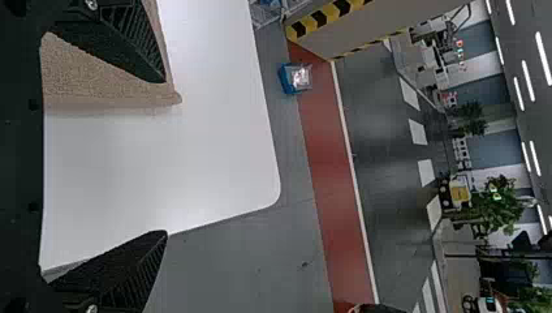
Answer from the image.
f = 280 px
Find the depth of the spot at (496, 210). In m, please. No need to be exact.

Approx. 6.95 m

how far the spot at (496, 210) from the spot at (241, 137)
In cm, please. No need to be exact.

Approx. 860 cm

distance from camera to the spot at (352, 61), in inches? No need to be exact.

Approx. 145 in

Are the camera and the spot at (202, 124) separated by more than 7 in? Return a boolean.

True

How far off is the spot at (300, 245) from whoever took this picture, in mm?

Approx. 1934 mm

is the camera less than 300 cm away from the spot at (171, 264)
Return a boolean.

True

